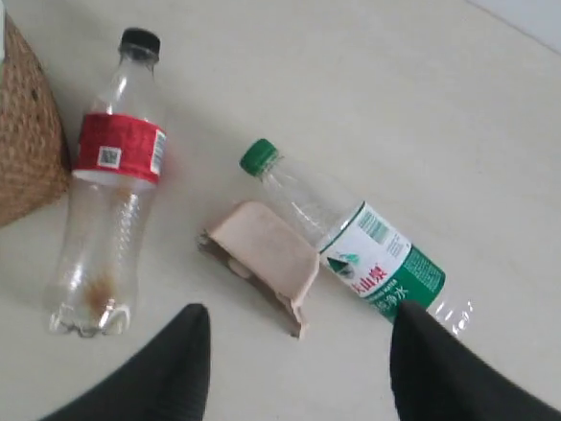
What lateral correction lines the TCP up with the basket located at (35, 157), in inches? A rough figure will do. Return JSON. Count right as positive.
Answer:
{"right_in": -7}
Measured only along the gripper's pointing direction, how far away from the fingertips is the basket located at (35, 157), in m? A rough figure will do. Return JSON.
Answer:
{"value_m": 0.20}
